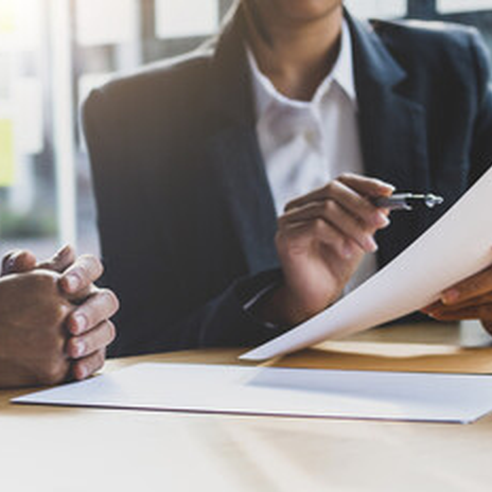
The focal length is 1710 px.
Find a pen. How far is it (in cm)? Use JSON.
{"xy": [408, 200], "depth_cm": 115.4}
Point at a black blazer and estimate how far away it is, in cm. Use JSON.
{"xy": [227, 200], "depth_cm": 152.2}
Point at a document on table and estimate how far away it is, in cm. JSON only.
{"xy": [293, 393], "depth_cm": 97.3}
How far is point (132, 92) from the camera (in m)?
1.635
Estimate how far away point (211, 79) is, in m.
1.576
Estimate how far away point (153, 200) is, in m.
1.593
